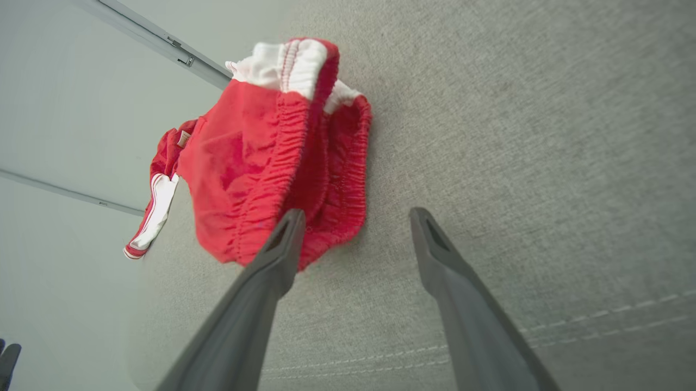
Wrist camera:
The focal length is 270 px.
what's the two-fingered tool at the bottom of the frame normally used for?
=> It's used for grasping and holding objects.
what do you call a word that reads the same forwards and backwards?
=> a palindrome
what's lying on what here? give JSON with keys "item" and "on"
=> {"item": "red and white garment", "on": "grey fabric surface"}
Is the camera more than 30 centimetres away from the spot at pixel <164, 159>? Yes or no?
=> yes
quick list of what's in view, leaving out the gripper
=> red and white clothing, grey fabric surface, pale panels
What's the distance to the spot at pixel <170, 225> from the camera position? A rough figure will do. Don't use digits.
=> thirty-nine centimetres
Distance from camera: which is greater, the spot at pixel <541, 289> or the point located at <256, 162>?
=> the point located at <256, 162>
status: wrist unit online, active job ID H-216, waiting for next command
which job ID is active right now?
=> The active job ID is H-216.
